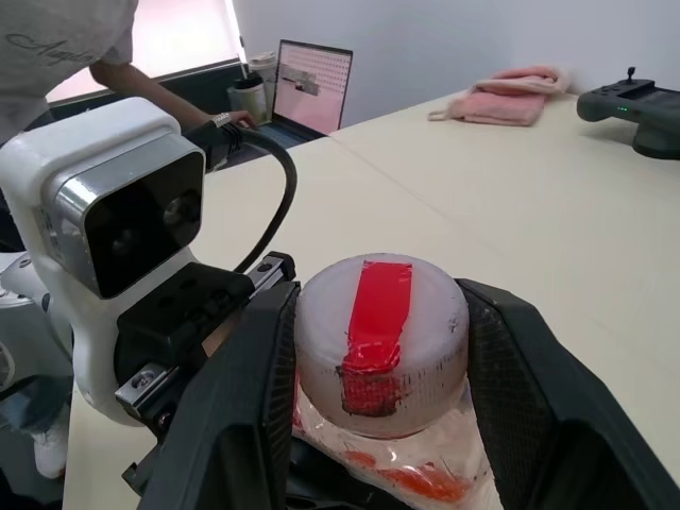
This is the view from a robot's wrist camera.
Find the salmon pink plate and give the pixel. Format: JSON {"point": null}
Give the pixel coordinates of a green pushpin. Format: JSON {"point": null}
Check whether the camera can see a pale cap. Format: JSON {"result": true}
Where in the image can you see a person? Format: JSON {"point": [65, 41]}
